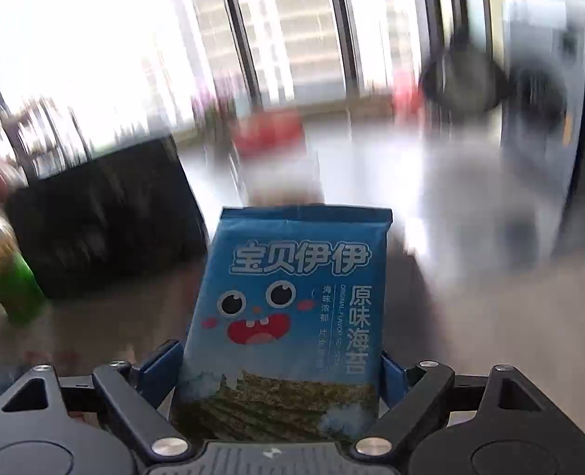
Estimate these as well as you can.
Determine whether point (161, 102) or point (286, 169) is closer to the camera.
Point (286, 169)
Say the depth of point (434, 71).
1.52 meters
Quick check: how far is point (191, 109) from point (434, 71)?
1.68 meters
